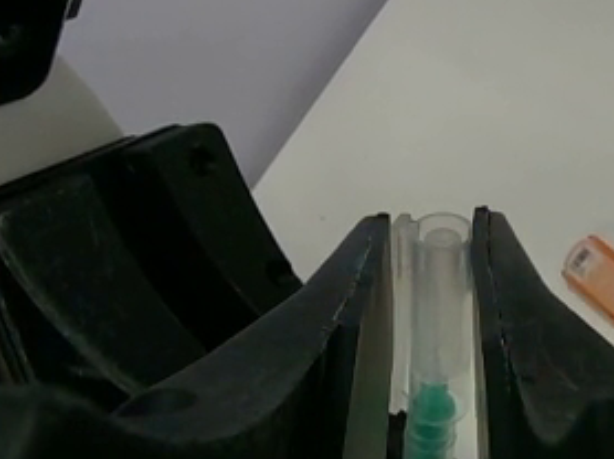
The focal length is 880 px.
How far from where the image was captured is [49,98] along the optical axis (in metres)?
0.215

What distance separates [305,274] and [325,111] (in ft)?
0.475

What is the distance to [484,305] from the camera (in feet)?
0.338

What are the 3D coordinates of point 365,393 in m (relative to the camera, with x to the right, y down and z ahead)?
(0.007, 0.018, 0.098)

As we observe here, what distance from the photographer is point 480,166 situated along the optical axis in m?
0.524

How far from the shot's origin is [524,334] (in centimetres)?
9.3

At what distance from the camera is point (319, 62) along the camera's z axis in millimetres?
730

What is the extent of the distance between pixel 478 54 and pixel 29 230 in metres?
0.438

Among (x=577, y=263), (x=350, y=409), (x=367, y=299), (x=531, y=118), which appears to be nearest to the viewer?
(x=350, y=409)

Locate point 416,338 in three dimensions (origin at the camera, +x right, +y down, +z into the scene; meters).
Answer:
(0.019, 0.019, 0.155)

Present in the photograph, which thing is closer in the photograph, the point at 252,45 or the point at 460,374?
the point at 460,374

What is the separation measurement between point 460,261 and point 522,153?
1.210 feet

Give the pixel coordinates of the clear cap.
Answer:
(433, 283)

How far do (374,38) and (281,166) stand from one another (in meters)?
0.126

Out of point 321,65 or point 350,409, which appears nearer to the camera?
point 350,409

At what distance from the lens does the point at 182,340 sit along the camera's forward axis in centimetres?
19.2

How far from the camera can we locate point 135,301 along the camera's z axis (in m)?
0.191

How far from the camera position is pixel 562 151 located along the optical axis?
18.68 inches
